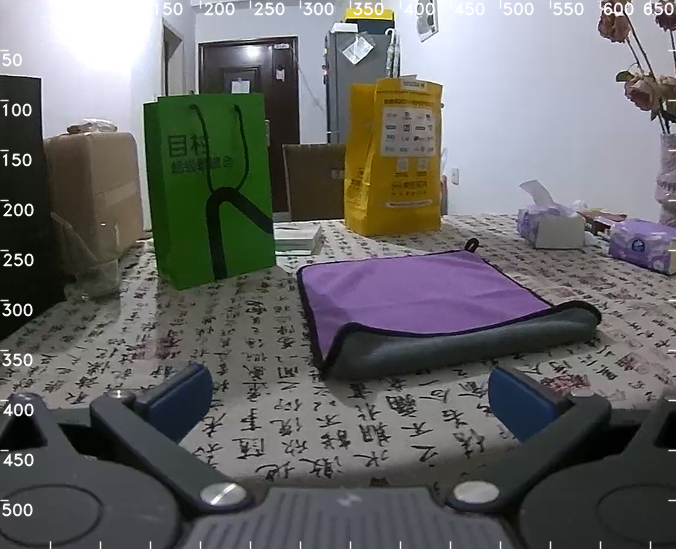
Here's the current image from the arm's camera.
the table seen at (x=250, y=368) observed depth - 38.0 centimeters
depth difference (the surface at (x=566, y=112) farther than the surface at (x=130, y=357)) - 80.1 centimeters
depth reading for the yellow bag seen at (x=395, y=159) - 79.4 centimeters
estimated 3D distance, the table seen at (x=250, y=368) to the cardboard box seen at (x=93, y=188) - 41.4 centimeters
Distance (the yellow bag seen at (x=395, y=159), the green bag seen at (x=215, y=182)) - 36.0 centimeters
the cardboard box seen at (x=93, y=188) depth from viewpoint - 57.7 centimeters
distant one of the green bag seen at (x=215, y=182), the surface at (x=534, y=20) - the surface at (x=534, y=20)
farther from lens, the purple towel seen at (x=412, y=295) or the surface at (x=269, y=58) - the surface at (x=269, y=58)
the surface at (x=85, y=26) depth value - 236.0 centimeters
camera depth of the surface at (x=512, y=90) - 152.8 centimeters
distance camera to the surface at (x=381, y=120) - 77.5 centimeters
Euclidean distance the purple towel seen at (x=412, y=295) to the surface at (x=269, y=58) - 482.3 centimeters
